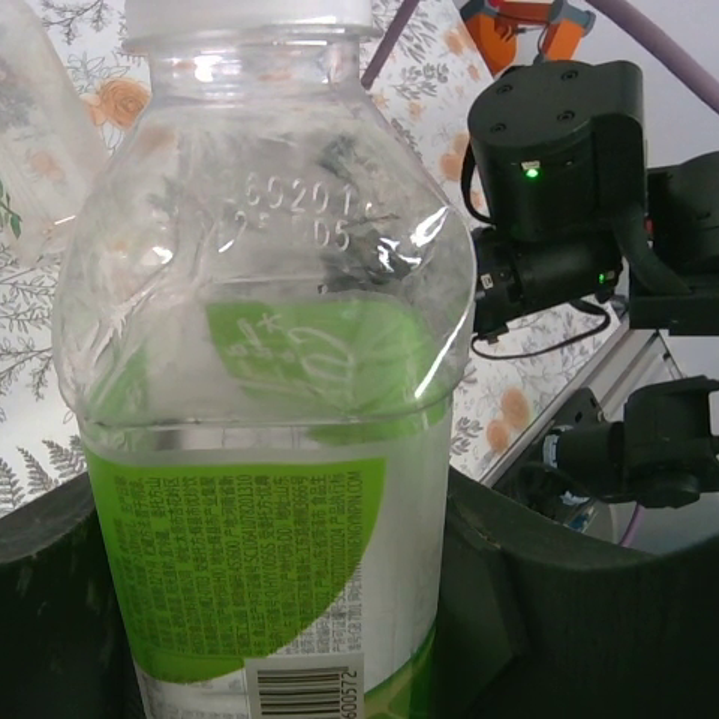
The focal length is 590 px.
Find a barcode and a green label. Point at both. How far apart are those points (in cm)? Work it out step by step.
Barcode: pixel (286, 689), depth ≈ 8.2 cm
Green label: pixel (229, 557), depth ≈ 7.6 cm
Difference across the image ≈ 2.2 cm
Depth difference = 8.2 − 7.6 = 0.6 cm
Total distance = √(difference across the image² + depth difference²) = √(2.2² + 0.6²) = 2.3 cm
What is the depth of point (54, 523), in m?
0.084
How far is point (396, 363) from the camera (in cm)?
7.1
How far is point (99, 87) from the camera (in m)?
0.383
